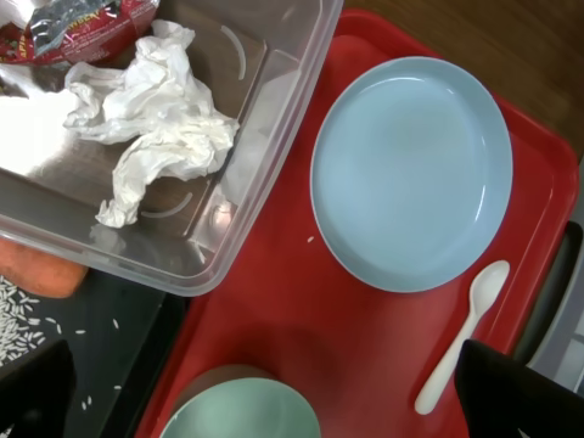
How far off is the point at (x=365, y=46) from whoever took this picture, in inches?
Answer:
12.3 inches.
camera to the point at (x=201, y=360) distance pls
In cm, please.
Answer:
29.8 centimeters, roughly.
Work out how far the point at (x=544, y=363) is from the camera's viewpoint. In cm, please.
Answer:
That's 36.4 centimeters.
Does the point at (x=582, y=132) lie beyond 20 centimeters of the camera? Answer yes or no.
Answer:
Yes.
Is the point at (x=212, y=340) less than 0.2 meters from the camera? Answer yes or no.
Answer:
No.
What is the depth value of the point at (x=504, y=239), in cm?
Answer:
The depth is 38.0 centimeters.
